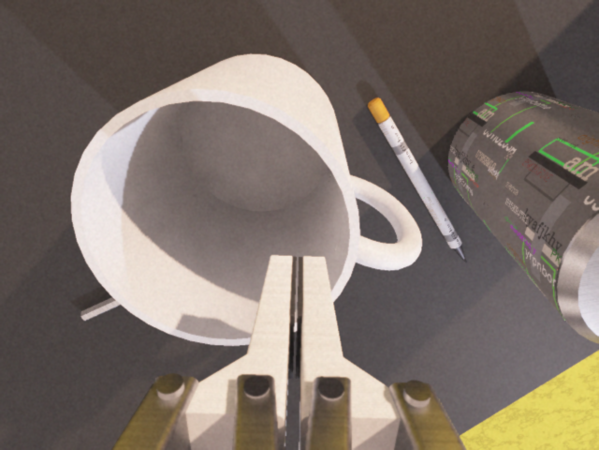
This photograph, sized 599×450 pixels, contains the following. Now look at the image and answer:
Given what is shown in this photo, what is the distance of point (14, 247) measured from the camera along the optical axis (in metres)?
0.265

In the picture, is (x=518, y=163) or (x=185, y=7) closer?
(x=518, y=163)

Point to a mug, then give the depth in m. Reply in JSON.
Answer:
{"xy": [225, 199], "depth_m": 0.240}

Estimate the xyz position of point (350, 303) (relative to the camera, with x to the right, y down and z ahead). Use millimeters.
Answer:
(35, 54, 278)

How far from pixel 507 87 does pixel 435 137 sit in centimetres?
4.3

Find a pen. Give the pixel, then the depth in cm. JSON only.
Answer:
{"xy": [416, 174], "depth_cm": 22.7}

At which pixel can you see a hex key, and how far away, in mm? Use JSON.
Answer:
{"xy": [99, 308], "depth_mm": 278}

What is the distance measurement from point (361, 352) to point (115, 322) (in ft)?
0.591

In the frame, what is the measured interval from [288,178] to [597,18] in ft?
0.563

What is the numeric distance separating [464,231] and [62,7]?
251mm

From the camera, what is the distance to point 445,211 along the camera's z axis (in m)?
0.245

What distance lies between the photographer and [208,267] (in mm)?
183

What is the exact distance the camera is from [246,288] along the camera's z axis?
174 mm

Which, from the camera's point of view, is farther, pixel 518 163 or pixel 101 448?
pixel 101 448

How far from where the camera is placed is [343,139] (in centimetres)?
22.6

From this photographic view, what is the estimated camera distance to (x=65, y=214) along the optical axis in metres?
0.252

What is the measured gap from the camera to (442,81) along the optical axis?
0.211 metres

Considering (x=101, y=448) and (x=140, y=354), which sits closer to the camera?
(x=140, y=354)

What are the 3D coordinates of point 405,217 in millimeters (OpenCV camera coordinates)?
(48, -3, 182)

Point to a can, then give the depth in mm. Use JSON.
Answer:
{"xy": [538, 193], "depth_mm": 140}

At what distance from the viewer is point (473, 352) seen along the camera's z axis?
29.6cm
